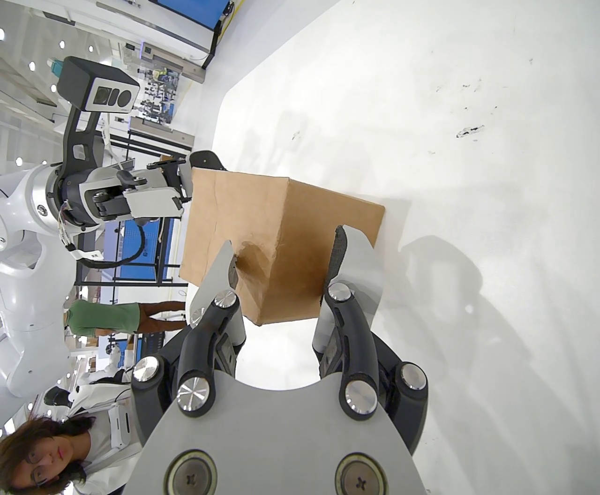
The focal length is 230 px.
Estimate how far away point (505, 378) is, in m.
0.09
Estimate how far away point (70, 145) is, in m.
0.22
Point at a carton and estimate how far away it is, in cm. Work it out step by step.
Position in the image: (282, 226)
Edges: (251, 321), (292, 179)
Apparent size = √((292 − 251)² + (321 − 179)²) = 148 px
Physical size ≈ 7.5 cm
Distance = focal length × physical size ÷ apparent size = 230 × 7.5 ÷ 148 = 11.7 cm
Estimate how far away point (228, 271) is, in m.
0.10
